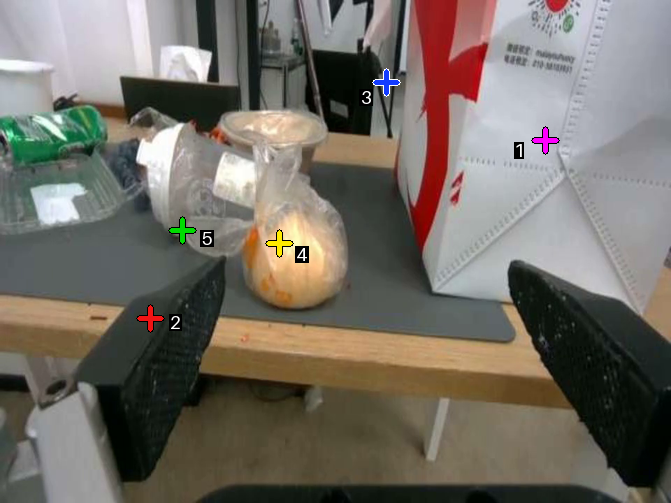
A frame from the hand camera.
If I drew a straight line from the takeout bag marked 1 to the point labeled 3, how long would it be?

about 245.4 centimetres

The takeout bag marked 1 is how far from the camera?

about 26.4 centimetres

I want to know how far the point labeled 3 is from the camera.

about 253.9 centimetres

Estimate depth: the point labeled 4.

about 27.3 centimetres

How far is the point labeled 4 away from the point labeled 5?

about 14.1 centimetres

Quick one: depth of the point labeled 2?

about 8.4 centimetres

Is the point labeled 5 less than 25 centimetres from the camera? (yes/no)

no

